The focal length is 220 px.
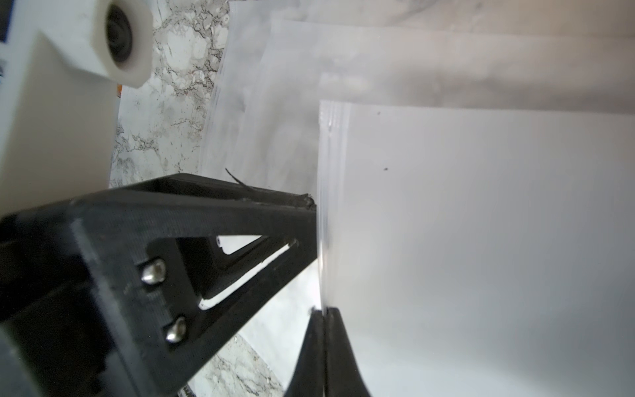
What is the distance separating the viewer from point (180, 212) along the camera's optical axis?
0.067 meters

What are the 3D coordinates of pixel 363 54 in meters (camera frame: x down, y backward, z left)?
(-0.086, -0.143, -0.029)

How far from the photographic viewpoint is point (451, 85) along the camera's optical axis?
117 mm

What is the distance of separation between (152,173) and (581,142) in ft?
1.343

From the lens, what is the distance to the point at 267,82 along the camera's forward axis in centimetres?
19.1

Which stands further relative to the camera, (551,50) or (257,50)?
(257,50)

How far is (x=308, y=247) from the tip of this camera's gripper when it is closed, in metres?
0.030

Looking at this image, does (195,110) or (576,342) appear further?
(195,110)

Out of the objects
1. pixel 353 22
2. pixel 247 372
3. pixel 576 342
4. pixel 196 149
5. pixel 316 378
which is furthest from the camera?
pixel 196 149

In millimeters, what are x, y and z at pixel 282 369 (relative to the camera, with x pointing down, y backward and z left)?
(127, -176, 29)

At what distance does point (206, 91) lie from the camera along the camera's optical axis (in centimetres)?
24.6

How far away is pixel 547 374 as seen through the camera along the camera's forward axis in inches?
3.75

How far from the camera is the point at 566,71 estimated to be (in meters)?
0.094

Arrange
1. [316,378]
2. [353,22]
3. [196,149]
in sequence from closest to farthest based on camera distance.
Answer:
[316,378] → [353,22] → [196,149]

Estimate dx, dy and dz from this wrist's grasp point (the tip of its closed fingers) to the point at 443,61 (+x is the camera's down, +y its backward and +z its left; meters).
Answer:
(-0.119, -0.024, -0.066)

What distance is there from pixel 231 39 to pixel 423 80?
0.199 m

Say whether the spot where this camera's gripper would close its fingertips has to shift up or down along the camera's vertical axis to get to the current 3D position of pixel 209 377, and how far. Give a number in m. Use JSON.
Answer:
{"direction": "down", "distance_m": 0.121}

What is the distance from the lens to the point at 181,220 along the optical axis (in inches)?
2.66

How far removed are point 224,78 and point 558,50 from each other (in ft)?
0.812

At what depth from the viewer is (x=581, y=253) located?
9.0 cm

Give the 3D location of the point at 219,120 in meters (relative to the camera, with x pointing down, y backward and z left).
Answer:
(-0.074, -0.230, 0.104)

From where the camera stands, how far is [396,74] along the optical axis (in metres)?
0.132

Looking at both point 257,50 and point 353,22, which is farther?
point 257,50

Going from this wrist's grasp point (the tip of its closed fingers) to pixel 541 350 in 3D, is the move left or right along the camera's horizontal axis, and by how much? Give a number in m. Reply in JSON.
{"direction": "right", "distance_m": 0.096}

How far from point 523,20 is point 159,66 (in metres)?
0.396

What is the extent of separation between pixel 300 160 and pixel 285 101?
4.9cm
